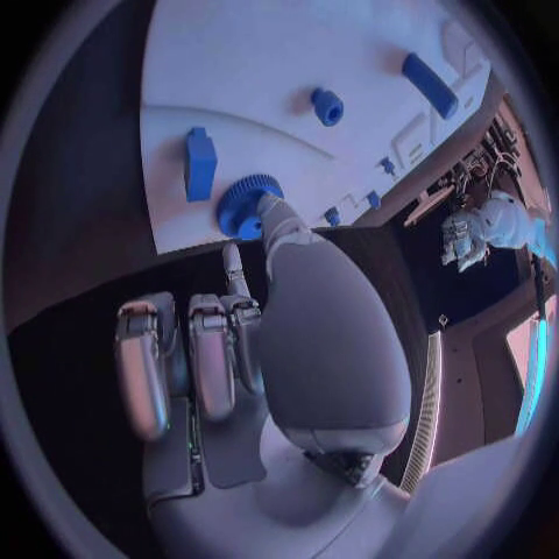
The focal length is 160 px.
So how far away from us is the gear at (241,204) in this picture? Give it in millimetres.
It's about 115 millimetres away.

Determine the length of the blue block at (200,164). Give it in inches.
Roughly 1.3 inches at its longest.

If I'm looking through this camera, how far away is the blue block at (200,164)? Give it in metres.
The depth is 0.057 metres.

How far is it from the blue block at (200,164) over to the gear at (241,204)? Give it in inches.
Just about 2.3 inches.

